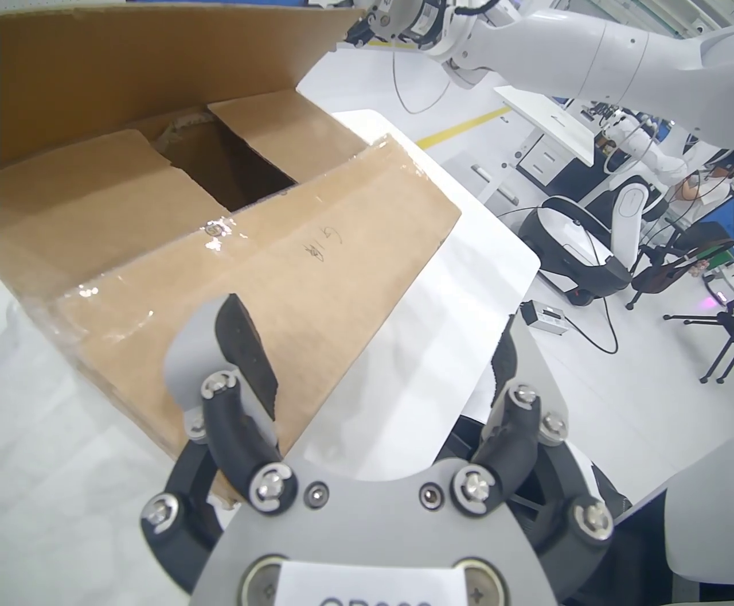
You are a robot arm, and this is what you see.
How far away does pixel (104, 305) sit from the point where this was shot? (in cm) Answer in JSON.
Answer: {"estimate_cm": 12}
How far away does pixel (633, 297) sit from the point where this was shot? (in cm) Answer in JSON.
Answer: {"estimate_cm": 213}
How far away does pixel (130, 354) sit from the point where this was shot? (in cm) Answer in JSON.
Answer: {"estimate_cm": 11}
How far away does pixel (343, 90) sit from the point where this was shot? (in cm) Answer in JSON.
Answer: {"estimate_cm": 212}
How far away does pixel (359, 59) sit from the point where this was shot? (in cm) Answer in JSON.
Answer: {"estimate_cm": 259}
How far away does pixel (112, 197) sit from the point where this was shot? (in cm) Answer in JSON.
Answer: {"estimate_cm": 16}
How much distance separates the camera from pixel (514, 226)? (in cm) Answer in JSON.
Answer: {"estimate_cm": 196}
